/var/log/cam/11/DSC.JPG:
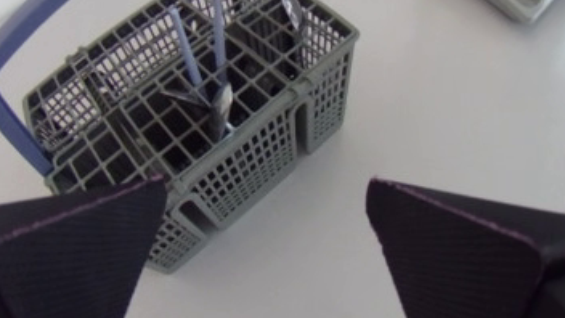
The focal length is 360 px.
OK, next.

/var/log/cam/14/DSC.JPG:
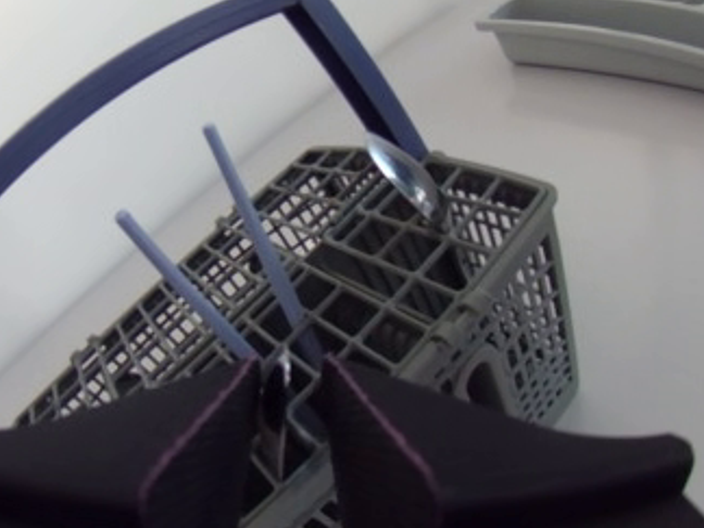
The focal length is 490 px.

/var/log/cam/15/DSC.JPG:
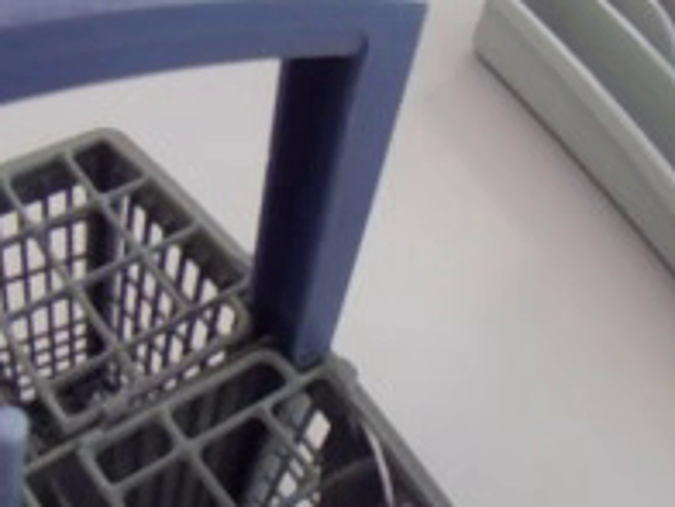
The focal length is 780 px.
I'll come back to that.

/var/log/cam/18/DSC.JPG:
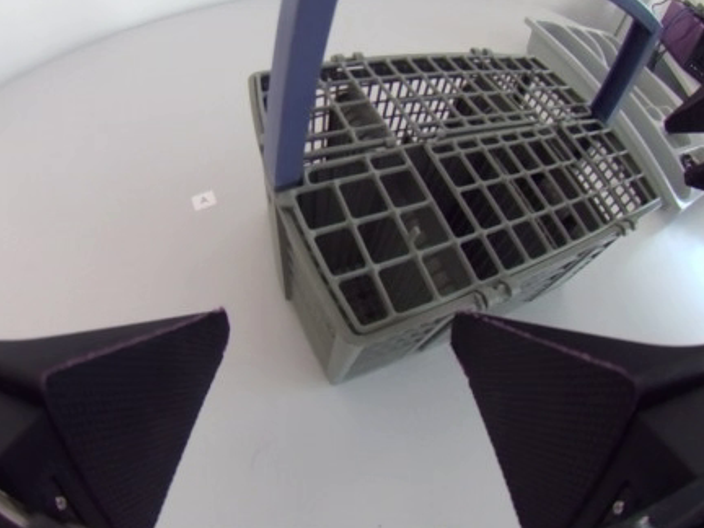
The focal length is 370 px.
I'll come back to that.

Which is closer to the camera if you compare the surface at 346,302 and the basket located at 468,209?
the surface at 346,302
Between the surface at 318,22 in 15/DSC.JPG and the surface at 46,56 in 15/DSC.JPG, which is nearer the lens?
the surface at 46,56 in 15/DSC.JPG
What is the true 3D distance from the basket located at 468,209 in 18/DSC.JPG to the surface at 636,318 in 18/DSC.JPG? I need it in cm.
around 26.3 cm
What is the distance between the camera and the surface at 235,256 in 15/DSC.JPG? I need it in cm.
around 17.3 cm
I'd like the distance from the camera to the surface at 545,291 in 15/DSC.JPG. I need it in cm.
around 36.6 cm
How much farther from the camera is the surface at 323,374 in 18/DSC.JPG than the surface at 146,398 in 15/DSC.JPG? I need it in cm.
8.0 cm
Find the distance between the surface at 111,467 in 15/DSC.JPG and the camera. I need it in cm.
around 13.8 cm
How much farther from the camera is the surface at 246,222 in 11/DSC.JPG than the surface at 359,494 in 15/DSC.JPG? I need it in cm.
16.0 cm
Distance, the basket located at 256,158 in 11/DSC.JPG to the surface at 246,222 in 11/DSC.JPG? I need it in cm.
around 7.9 cm
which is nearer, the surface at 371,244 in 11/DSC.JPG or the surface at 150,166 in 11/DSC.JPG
the surface at 150,166 in 11/DSC.JPG
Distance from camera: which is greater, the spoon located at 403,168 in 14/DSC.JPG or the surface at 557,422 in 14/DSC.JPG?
the surface at 557,422 in 14/DSC.JPG
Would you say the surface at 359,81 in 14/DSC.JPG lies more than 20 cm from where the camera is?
nope
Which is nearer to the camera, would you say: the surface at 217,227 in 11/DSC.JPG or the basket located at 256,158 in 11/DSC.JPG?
the basket located at 256,158 in 11/DSC.JPG
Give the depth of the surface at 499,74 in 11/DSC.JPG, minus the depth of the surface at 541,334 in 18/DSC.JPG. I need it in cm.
27.4 cm
